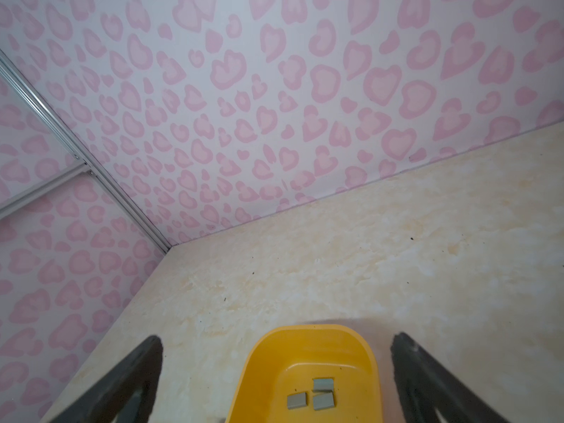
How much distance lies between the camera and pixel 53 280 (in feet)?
2.171

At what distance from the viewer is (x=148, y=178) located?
31.72 inches

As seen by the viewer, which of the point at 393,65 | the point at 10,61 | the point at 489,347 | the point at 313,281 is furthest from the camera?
the point at 10,61

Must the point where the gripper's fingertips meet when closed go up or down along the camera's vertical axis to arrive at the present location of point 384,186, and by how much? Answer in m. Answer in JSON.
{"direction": "up", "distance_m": 0.104}

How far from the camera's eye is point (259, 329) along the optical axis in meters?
0.420

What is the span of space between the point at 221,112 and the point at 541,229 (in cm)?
64.3

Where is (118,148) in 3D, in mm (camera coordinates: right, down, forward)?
(-537, -193, 763)

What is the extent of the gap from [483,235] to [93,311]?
998 millimetres

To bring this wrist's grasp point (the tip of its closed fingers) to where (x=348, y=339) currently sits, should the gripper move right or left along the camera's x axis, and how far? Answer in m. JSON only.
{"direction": "right", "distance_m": 0.081}

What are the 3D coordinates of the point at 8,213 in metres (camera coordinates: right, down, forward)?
(-0.712, 0.005, 0.593)

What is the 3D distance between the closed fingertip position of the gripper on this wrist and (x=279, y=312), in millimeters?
356

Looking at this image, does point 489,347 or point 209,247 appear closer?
point 489,347

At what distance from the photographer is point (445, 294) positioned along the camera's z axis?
0.318 m

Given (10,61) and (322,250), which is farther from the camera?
(10,61)

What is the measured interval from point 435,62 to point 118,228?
40.35 inches

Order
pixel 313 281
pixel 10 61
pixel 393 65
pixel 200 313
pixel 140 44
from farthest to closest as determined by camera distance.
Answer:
pixel 10 61 → pixel 140 44 → pixel 200 313 → pixel 393 65 → pixel 313 281

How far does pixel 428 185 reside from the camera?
0.488 metres

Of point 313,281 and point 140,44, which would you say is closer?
point 313,281

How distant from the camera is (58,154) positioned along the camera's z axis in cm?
74.1

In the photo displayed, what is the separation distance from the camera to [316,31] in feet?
1.589

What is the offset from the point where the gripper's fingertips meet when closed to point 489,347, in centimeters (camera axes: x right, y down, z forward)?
(22.4, 8.4, 16.3)

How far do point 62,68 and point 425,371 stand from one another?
983 mm

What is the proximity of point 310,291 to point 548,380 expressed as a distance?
284 millimetres

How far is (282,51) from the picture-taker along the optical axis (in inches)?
20.37

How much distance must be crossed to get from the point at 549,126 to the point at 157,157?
0.964 meters

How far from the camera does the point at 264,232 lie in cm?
66.1

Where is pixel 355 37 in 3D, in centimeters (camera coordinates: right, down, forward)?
(14.5, -32.4, 47.5)
